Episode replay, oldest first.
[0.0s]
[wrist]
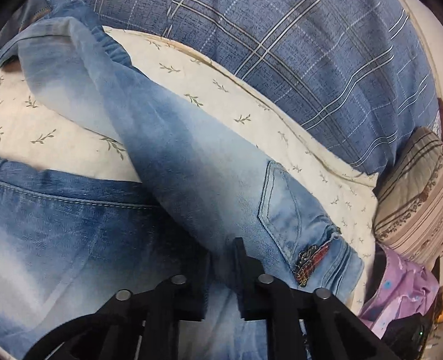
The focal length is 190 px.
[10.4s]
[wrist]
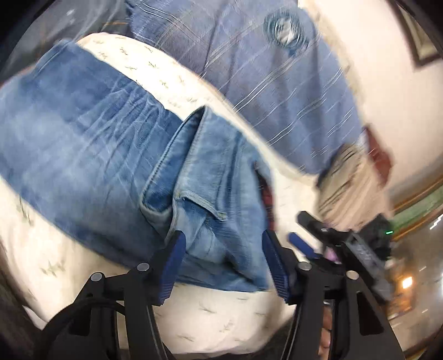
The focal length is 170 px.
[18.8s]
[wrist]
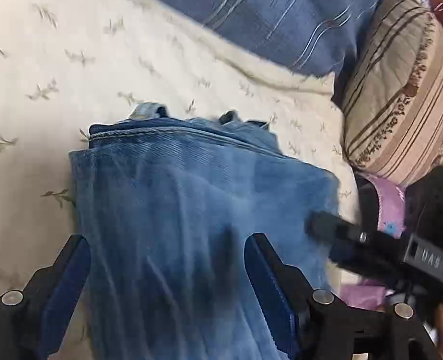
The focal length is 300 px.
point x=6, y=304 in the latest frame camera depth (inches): 2.5
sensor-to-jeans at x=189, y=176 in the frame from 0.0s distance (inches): 4.9
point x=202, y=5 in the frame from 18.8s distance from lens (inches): 15.1
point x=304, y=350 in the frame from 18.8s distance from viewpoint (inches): 2.8
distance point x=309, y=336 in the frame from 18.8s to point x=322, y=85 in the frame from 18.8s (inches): 22.9
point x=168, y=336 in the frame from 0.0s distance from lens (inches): 1.8
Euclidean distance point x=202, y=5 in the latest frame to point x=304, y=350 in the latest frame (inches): 17.1
